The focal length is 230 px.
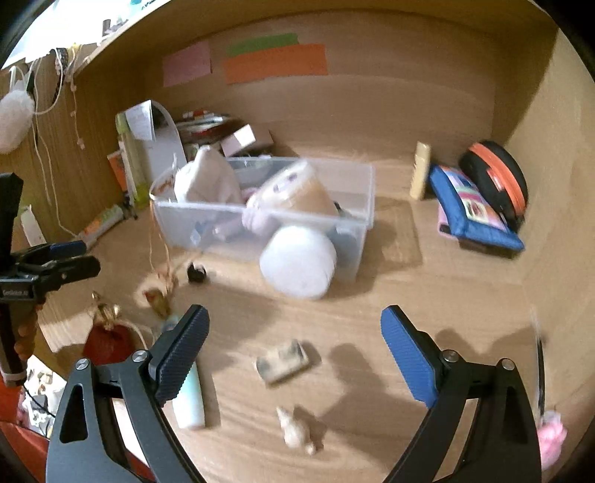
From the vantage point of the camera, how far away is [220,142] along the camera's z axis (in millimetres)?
385

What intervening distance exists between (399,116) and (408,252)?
0.820 ft

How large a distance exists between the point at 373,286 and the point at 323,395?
0.121m

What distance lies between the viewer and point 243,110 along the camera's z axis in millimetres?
401

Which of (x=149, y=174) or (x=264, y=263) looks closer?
(x=264, y=263)

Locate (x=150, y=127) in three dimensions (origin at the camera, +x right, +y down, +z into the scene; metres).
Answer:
(-0.230, -0.192, 0.280)

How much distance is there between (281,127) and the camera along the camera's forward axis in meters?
0.406

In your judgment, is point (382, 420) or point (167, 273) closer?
point (382, 420)

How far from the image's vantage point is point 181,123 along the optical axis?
1.232ft

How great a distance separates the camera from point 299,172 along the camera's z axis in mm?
217

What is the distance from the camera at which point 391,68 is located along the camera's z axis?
0.901 feet

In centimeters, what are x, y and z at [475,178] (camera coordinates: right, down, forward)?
(26.4, -9.9, 24.7)

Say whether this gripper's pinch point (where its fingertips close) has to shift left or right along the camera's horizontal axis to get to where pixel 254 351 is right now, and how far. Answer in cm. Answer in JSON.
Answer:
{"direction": "left", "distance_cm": 3.4}

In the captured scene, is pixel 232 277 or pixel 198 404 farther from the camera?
pixel 232 277

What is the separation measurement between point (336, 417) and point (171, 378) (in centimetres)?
12.1

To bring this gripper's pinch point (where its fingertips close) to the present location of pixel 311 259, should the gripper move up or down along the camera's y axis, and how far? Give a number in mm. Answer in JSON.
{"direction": "up", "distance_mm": 26}

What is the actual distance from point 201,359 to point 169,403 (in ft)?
0.166

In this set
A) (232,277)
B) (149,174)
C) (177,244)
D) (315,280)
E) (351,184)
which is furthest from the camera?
(149,174)

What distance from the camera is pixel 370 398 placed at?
0.439ft

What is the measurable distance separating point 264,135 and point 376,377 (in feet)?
1.357

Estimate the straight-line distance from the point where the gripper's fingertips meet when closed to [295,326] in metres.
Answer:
0.072

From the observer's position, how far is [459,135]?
0.976ft

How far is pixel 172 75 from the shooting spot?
0.369 m

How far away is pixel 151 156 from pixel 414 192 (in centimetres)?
51.6

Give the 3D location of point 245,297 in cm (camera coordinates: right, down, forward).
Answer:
(-4.7, 5.0, 22.2)

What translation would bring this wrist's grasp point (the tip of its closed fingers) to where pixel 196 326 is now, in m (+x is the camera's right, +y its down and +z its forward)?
(-0.044, -0.001, -0.038)

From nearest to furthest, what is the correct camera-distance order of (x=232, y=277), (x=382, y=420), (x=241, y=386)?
(x=382, y=420) < (x=241, y=386) < (x=232, y=277)
